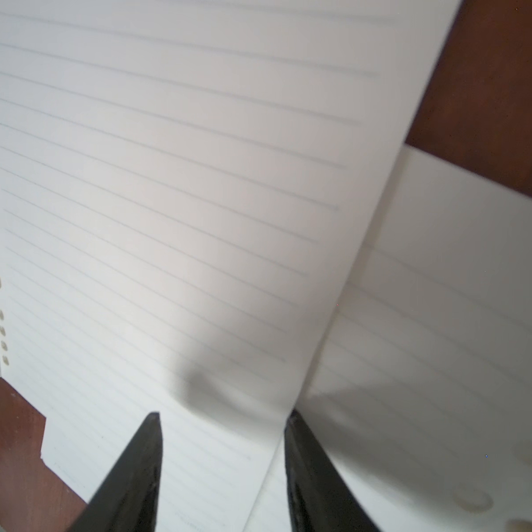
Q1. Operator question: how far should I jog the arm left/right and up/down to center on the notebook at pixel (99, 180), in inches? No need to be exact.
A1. 2 in left, 3 in up.

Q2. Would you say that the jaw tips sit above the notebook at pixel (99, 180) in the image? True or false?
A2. False.

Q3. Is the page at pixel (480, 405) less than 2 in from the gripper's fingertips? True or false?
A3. False.

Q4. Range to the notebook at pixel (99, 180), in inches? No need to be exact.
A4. 4 in.

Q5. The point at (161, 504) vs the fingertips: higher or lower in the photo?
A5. Lower.

